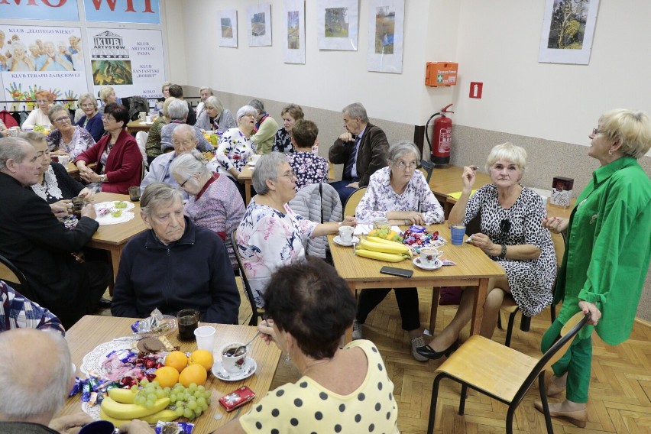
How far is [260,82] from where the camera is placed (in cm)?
820

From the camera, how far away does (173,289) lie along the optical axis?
2.27 meters

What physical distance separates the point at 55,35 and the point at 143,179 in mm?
6872

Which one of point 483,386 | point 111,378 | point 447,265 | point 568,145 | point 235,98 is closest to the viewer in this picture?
point 111,378

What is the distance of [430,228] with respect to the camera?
321 centimetres

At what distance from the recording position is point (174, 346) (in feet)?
6.08

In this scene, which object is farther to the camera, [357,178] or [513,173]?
[357,178]

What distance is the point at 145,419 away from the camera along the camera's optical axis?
1.46 m

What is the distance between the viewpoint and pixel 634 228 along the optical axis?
2.22m

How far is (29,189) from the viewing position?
3129 millimetres

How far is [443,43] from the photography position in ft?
16.3

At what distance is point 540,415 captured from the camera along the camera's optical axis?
2.69 metres

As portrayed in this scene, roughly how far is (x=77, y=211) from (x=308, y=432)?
2.79 metres

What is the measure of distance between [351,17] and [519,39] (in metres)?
2.21

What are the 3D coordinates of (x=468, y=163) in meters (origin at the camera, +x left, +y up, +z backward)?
(-1.56, 0.59, -5.12)

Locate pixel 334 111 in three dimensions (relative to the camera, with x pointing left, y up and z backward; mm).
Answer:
(-121, 1451, -6488)

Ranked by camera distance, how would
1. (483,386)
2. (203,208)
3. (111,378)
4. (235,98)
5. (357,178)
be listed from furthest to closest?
(235,98) > (357,178) > (203,208) > (483,386) > (111,378)

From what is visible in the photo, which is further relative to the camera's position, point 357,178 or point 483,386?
point 357,178

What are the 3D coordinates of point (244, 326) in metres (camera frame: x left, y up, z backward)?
(0.34, -0.47, -2.00)

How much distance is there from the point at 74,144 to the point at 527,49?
4853 mm

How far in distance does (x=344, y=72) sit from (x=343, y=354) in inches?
209

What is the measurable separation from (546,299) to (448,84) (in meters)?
2.90
